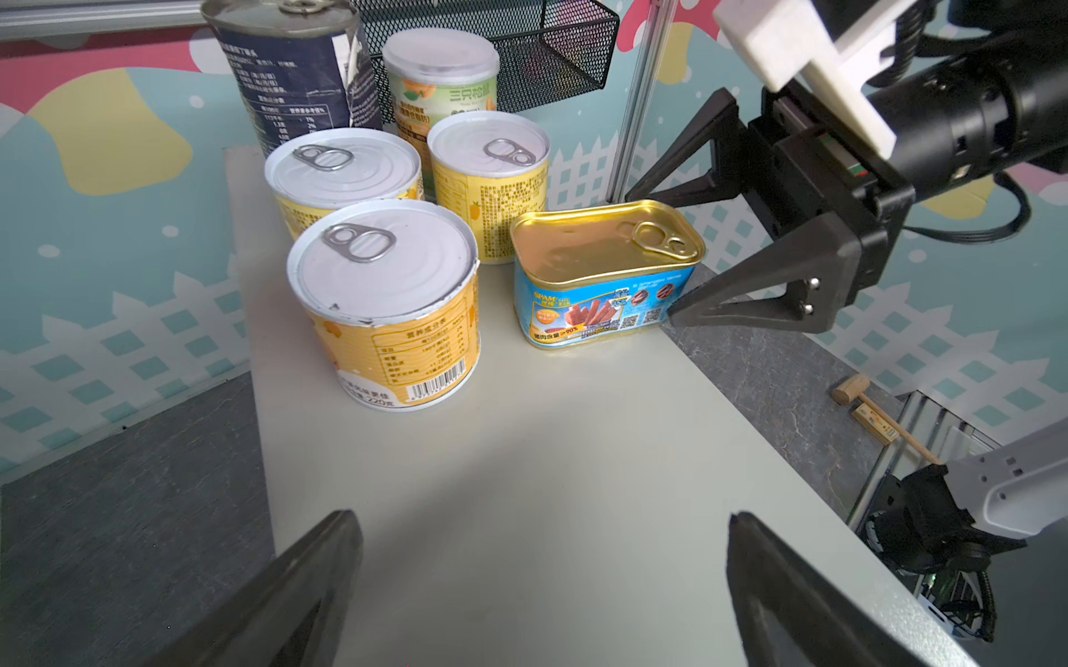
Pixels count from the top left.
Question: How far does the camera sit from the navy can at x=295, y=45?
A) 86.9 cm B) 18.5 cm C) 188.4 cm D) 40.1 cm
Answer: B

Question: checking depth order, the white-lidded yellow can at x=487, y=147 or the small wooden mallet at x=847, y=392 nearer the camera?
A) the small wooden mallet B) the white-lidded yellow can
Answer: B

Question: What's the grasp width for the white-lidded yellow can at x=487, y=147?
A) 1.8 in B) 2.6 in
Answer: B

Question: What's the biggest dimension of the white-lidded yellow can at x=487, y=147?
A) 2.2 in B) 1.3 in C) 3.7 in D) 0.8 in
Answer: C

